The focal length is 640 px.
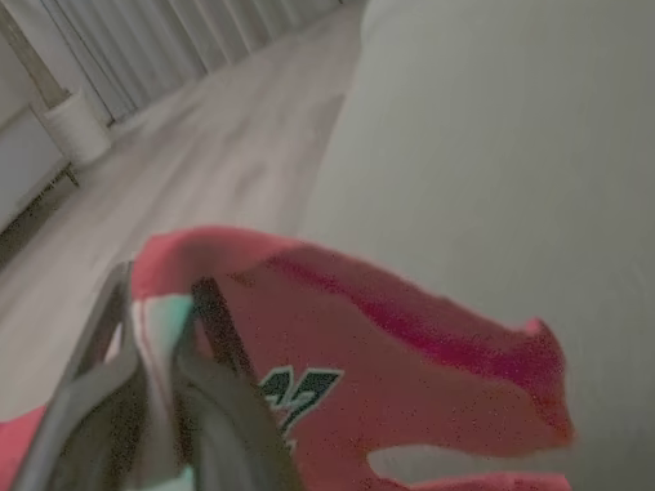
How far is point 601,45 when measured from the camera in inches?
30.83

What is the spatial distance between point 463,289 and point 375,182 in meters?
0.253

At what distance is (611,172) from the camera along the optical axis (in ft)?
1.918

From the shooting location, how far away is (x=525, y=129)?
2.310 feet

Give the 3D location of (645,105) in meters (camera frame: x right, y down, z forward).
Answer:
(0.274, -0.126, 0.647)

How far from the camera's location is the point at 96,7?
12.097 feet

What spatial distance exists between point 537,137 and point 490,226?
0.140 metres

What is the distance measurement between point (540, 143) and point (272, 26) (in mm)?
3237

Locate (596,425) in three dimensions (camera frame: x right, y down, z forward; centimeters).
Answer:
(15.4, 10.7, 42.9)

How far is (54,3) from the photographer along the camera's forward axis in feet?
12.112

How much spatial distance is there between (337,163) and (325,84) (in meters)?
1.682

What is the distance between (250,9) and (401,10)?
2.405 meters

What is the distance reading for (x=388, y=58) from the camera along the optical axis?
3.698 feet

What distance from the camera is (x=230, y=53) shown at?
3771 mm

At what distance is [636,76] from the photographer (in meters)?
0.696

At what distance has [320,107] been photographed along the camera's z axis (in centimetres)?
228.4

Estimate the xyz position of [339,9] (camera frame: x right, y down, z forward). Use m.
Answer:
(0.060, -1.249, 3.466)

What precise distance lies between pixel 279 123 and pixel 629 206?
192.0 centimetres
